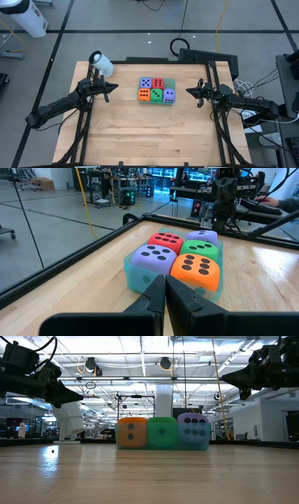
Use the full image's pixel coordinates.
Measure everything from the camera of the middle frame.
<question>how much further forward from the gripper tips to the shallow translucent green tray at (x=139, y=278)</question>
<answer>16.0 cm</answer>
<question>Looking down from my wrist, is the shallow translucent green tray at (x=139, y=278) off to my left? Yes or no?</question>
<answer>yes</answer>
